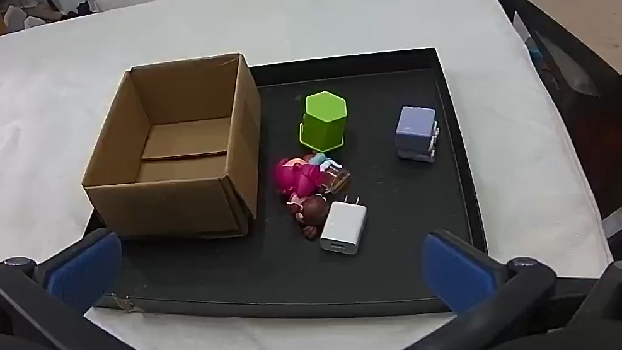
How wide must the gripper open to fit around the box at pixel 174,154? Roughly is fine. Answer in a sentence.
I'd estimate 0.18 metres.

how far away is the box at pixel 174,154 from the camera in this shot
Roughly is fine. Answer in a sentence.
The box at pixel 174,154 sits about 0.57 metres away.

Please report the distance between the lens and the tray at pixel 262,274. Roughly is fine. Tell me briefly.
Roughly 0.44 metres.

